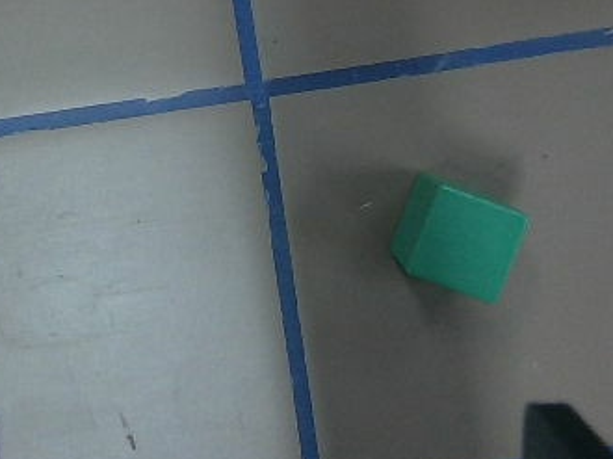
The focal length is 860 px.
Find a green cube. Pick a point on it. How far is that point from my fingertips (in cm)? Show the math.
Where the fingertips would meet: at (253, 426), depth ≈ 16.0 cm
Green cube: at (456, 240), depth ≈ 44.9 cm
Ahead = object depth − fingertip depth = 44.9 − 16.0 = 28.9 cm
Right of the fingertips ≈ 12.7 cm
Down from the fingertips ≈ 0.8 cm
Straight-line distance = √(ahead² + right² + down²) = √(28.9² + 12.7² + 0.8²) = 31.6 cm
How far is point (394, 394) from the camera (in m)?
0.50
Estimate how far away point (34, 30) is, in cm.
48.8
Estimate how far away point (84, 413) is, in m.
0.51
